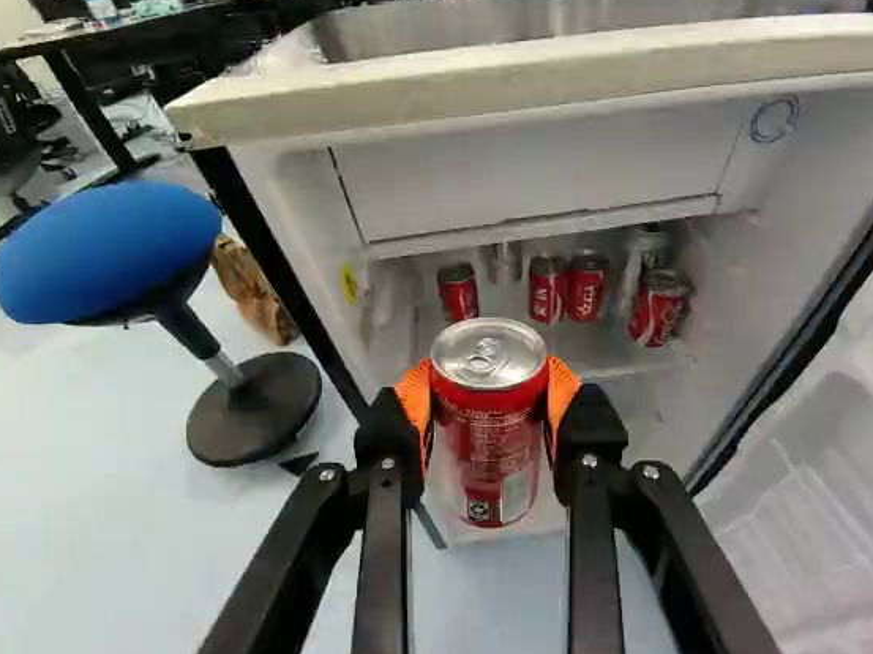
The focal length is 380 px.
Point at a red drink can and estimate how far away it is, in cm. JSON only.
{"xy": [490, 360], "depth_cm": 17.4}
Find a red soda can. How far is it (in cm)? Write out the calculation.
Pixel: (662, 300)
Edge pixels: (649, 347), (668, 269)
Size in the image = √((668 - 649)² + (347 - 269)²) = 80 px
Physical size ≈ 11.1 cm
Depth = focal length × physical size / size in the image = 380 × 11.1 / 80 = 52.7 cm
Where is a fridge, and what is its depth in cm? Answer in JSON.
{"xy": [774, 120], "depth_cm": 29.8}
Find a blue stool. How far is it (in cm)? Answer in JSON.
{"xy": [117, 255], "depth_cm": 52.1}
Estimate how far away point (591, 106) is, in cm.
20.3
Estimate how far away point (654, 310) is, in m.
0.497
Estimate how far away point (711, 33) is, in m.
0.195
